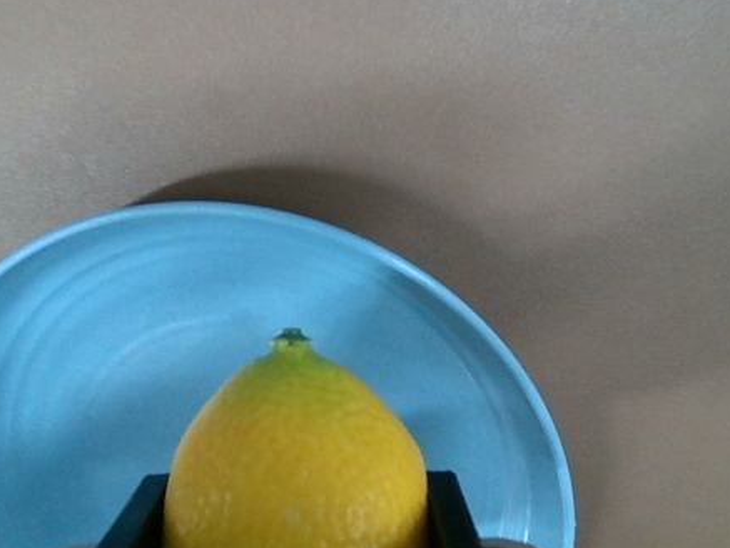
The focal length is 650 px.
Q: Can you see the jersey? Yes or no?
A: No
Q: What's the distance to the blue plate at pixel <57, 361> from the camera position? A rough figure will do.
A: ~208 mm
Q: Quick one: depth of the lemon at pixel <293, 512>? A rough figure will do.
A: ~128 mm
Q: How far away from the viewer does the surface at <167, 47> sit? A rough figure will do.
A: ~180 mm
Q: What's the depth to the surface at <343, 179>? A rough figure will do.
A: ~188 mm
